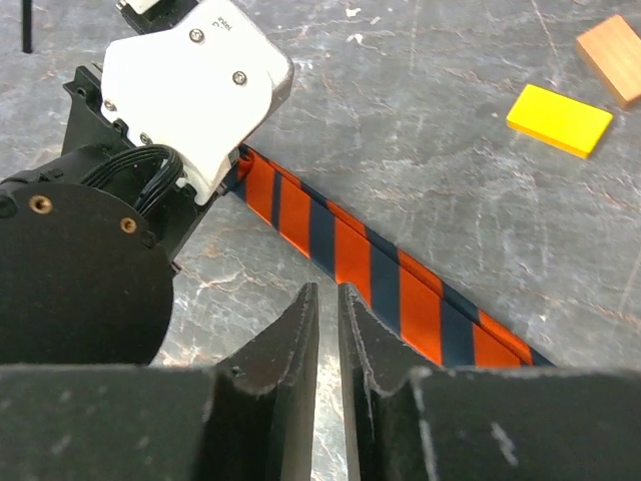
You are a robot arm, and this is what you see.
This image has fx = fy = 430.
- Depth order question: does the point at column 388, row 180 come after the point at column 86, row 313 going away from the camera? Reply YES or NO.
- YES
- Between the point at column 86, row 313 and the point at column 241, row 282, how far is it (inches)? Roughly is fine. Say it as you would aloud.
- Nine inches
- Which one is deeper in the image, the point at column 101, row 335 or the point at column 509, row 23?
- The point at column 509, row 23
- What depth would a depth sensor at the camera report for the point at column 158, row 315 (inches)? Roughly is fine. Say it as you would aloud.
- Five inches
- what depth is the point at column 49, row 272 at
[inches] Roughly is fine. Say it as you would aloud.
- Four inches
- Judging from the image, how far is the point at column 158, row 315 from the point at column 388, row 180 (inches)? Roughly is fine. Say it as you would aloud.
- Eight inches
